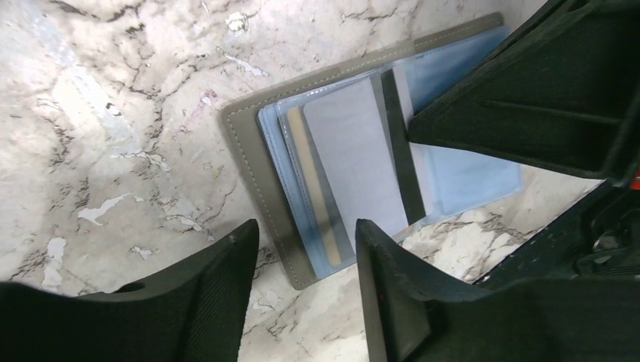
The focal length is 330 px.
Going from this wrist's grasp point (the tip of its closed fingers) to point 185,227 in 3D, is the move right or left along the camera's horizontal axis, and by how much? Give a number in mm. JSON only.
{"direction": "left", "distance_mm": 57}

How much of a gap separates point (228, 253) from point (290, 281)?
0.280ft

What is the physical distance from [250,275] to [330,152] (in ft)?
0.226

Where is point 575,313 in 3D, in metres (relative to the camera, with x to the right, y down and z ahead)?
(0.025, 0.013, 0.032)

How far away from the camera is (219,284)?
3.59 inches

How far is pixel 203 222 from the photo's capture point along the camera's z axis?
0.504 ft

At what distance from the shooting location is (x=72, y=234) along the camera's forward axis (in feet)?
0.444

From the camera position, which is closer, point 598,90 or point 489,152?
point 598,90

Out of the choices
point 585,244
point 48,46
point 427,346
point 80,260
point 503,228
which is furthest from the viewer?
point 585,244

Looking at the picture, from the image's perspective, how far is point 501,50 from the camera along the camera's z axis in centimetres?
14.2

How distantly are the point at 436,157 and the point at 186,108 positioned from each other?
130 mm

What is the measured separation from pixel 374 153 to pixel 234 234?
3.29 inches

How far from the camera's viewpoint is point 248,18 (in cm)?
13.7

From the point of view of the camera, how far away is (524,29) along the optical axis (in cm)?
13.6

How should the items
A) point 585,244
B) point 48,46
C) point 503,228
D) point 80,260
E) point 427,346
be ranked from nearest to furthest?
point 427,346 → point 48,46 → point 80,260 → point 503,228 → point 585,244

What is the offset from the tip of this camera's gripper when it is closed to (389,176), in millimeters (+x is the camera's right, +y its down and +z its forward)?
(43, -23, 25)

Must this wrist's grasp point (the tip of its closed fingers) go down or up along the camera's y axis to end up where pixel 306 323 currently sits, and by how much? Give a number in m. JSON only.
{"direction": "down", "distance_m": 0.063}

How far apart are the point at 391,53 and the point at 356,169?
6.1 cm

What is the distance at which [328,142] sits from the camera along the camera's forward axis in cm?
16.0

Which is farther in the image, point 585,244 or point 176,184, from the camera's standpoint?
point 585,244

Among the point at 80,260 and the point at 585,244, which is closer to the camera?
the point at 80,260

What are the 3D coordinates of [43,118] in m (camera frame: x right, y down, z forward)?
(-0.105, -0.025, 0.121)

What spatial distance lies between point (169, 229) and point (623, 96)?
188 mm

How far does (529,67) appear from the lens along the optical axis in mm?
127

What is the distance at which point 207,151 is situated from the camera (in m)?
0.146

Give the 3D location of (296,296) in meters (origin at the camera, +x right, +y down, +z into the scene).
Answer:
(-0.015, 0.063, 0.184)

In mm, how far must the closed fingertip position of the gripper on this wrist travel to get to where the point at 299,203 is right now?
19
